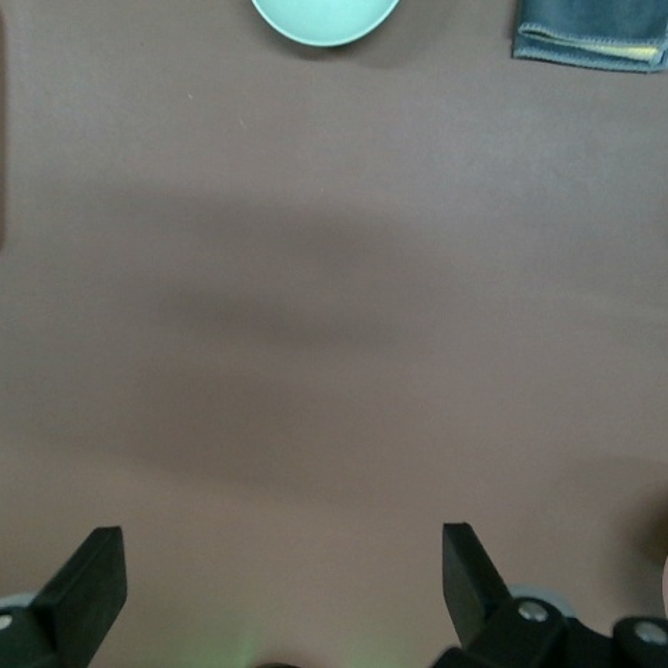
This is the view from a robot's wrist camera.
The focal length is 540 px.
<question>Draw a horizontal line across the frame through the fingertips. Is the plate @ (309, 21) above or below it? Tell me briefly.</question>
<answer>In the frame, the plate @ (309, 21) is above the fingertips.</answer>
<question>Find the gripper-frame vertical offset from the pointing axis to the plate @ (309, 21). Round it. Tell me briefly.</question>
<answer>You'd move 11 inches up.</answer>
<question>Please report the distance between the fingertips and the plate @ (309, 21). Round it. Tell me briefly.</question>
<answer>Measured from the fingertips, the plate @ (309, 21) is 17 inches away.</answer>
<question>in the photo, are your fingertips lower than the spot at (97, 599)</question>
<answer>No.</answer>
